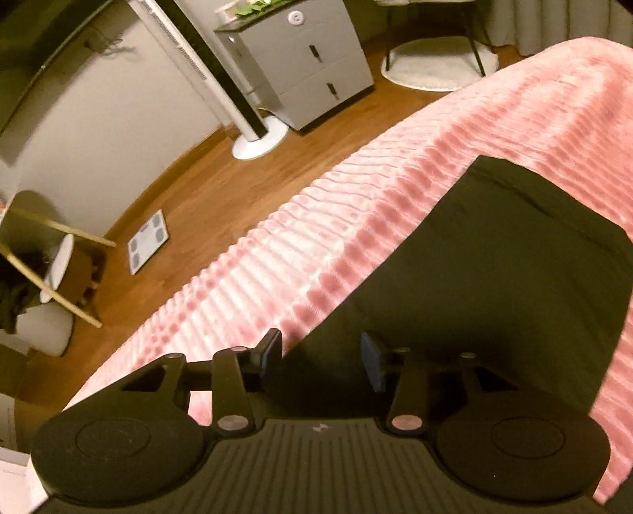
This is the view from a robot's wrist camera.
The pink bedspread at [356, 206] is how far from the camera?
Depth: 0.225 m.
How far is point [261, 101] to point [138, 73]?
Close to 0.607 m.
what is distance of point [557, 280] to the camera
Looks like 0.134 m.
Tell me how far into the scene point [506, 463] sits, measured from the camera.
I'd estimate 0.038 m.
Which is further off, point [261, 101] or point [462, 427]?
I'd go with point [261, 101].
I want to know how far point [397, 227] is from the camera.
0.201 m, roughly.
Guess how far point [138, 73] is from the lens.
The depth is 0.910 m.
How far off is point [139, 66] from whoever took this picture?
Estimated at 0.889 m.
